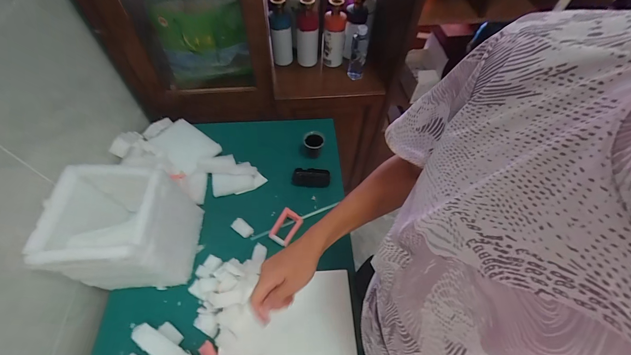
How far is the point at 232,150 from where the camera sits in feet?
3.510

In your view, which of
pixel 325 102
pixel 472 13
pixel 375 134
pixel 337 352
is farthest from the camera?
pixel 375 134

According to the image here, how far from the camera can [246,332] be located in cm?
62.9

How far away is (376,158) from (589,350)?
1.175 metres

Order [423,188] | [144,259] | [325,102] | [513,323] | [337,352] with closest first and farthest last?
1. [513,323]
2. [423,188]
3. [144,259]
4. [337,352]
5. [325,102]

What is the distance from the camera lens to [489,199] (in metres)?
0.215

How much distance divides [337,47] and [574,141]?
1002 millimetres

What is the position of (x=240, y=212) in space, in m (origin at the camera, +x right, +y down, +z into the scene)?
(-0.216, 0.102, 0.810)

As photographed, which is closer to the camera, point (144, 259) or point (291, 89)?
point (144, 259)

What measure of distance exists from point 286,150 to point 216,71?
36.3 centimetres

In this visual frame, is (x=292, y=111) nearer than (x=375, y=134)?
Yes

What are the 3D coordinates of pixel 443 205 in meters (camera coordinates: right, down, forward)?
(0.116, 0.026, 0.253)

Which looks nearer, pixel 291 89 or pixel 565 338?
pixel 565 338

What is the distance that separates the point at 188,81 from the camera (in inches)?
37.96

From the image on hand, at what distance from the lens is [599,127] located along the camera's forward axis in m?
0.159

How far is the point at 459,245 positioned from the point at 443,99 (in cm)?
15.8

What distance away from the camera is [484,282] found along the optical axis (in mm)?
219

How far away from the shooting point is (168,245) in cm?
59.9

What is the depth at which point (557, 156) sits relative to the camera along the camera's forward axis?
0.175 m

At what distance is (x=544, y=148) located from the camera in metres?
0.182

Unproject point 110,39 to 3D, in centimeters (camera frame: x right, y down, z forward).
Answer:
(-54.4, -36.6, 73.9)

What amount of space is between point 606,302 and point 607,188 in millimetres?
60

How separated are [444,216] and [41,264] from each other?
0.662m
